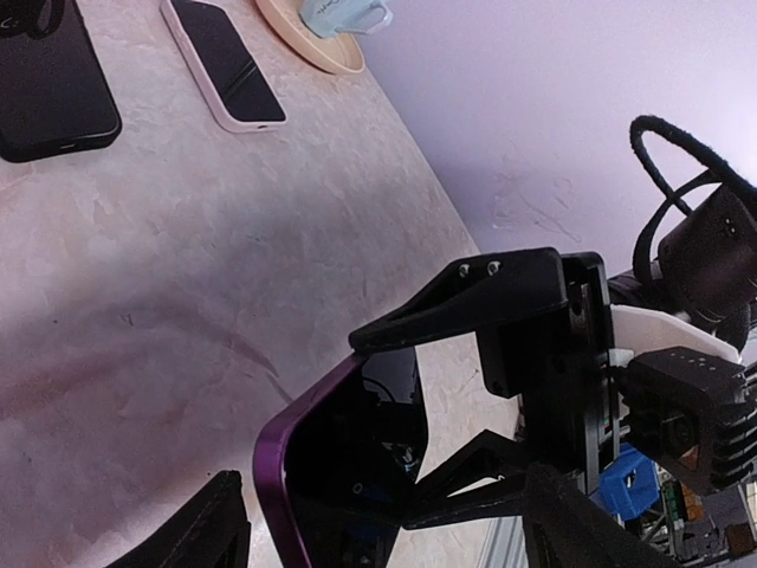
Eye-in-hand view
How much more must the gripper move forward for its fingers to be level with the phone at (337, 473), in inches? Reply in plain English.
Along where the gripper points, the separation between its tips and the phone at (337, 473) is 0.5in.
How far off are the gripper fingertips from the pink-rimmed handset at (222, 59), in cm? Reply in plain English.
The gap from the gripper tips to the pink-rimmed handset at (222, 59) is around 32.6cm.
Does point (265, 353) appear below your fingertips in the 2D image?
No.
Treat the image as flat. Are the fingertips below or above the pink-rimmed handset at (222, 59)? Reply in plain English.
In the image, the fingertips are below the pink-rimmed handset at (222, 59).
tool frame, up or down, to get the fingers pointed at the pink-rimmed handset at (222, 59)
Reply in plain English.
In the gripper frame, pointing straight at the pink-rimmed handset at (222, 59) requires the gripper to move up.
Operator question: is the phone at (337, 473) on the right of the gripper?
no
